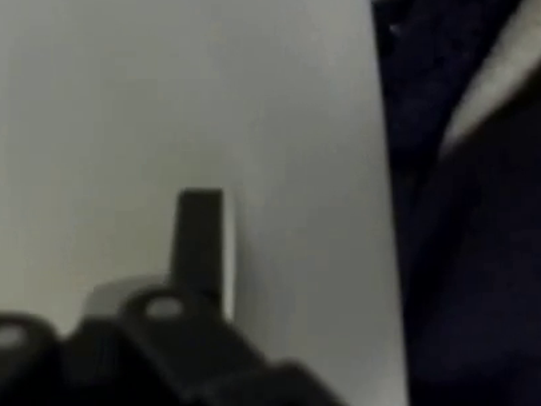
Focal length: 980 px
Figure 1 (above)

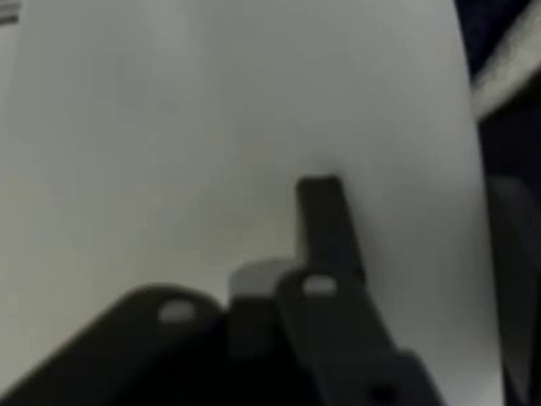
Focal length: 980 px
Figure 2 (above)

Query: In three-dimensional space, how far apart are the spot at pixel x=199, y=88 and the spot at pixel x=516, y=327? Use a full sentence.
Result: Taking depth into account, the spot at pixel x=199, y=88 and the spot at pixel x=516, y=327 are 0.064 metres apart.
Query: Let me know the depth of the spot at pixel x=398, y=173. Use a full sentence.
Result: The depth of the spot at pixel x=398, y=173 is 0.166 metres.
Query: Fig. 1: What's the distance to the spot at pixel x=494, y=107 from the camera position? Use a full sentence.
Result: Seen from the camera, the spot at pixel x=494, y=107 lies at a depth of 0.270 metres.
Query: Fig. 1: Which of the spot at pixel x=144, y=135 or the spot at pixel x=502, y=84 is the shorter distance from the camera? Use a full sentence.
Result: Weighing the spot at pixel x=144, y=135 against the spot at pixel x=502, y=84 for camera distance, the nearer is the spot at pixel x=144, y=135.
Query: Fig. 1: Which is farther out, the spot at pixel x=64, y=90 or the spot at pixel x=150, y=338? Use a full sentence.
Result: Of the pair the spot at pixel x=64, y=90 and the spot at pixel x=150, y=338, the one farther out is the spot at pixel x=64, y=90.
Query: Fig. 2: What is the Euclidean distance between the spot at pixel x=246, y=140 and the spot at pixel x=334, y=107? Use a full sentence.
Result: distance from the spot at pixel x=246, y=140 to the spot at pixel x=334, y=107 is roughly 0.016 metres
